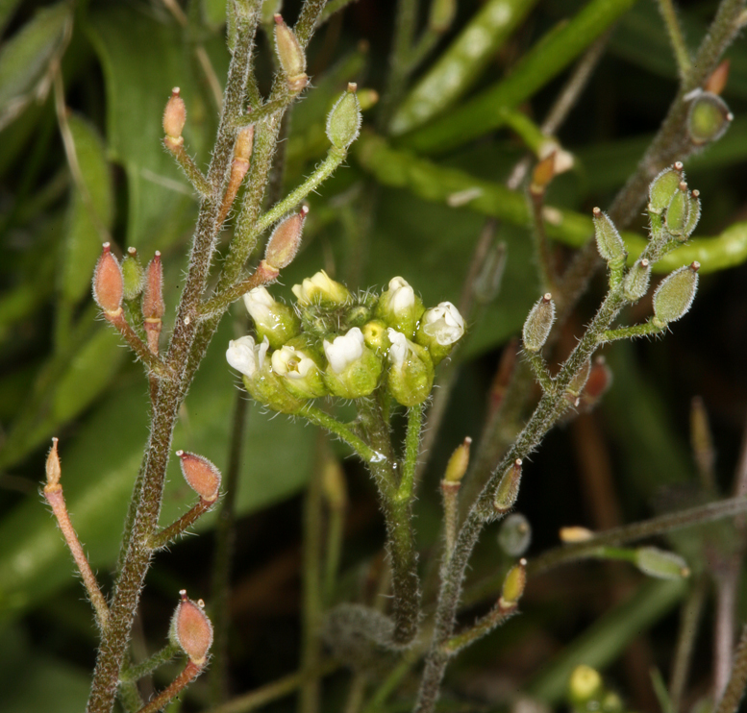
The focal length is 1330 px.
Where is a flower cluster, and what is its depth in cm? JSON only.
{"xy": [343, 343], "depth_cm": 6.5}
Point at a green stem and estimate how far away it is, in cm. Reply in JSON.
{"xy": [341, 432], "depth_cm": 6.6}
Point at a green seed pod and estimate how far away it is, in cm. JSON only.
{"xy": [344, 119], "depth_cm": 6.5}
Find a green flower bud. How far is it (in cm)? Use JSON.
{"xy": [261, 375], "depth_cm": 6.7}
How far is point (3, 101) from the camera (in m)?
0.100
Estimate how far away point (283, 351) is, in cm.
6.7
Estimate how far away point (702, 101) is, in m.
0.081
